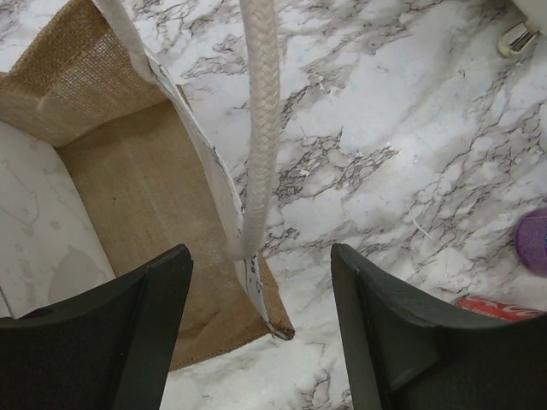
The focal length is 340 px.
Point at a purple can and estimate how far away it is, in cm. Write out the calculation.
Location: (531, 232)
Edge pixels: (530, 213), (530, 270)
Apparent size = 270 − 213 = 57 px
True size ≈ 5.1 cm
Depth = focal length × true size / apparent size = 340 × 5.1 / 57 = 30.4 cm
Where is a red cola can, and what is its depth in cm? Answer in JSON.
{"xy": [483, 305], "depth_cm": 26.3}
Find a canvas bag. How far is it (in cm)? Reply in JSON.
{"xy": [86, 90], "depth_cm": 21.9}
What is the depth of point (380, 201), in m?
0.315
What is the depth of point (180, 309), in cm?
13.6
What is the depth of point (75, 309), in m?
0.079
